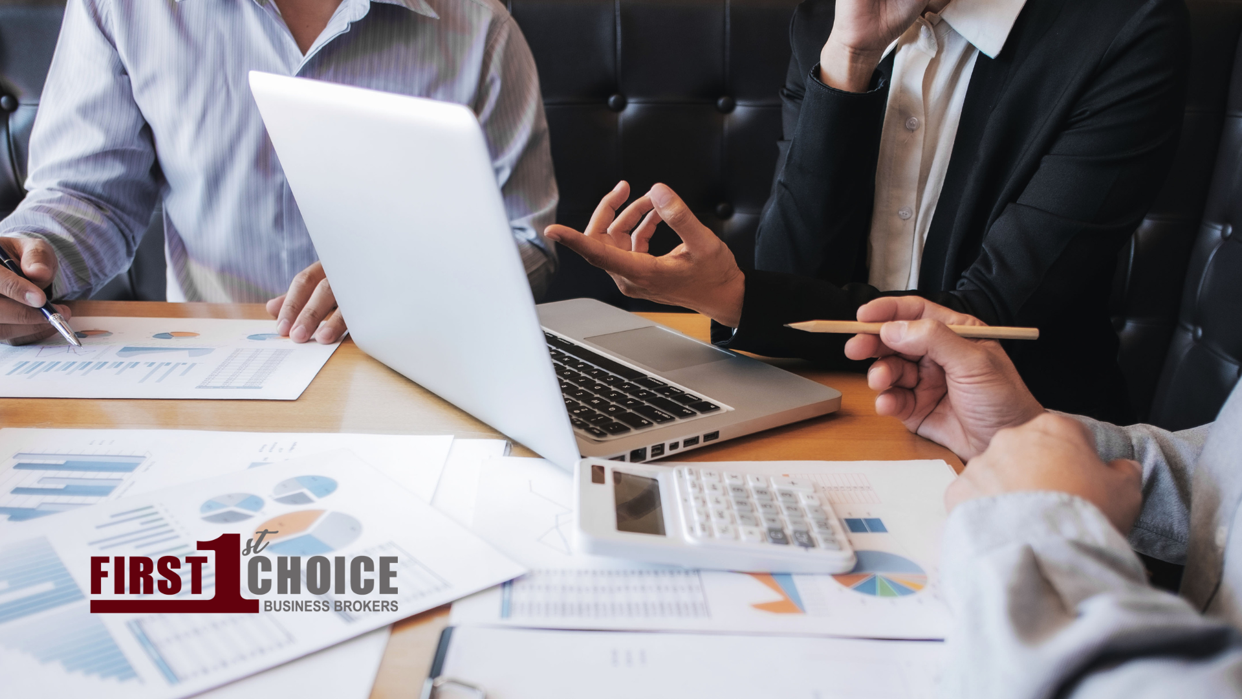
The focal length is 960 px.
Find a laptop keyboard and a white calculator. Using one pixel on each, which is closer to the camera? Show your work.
Laptop keyboard: pixel (618, 393), depth ~ 68.7 cm
White calculator: pixel (707, 519), depth ~ 51.8 cm
Depths: 51.8 < 68.7
Closer: white calculator
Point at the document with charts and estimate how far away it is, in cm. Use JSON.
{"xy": [720, 597], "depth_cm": 48.7}
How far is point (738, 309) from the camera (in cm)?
79.3
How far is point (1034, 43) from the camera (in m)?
0.930
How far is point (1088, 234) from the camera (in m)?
0.883
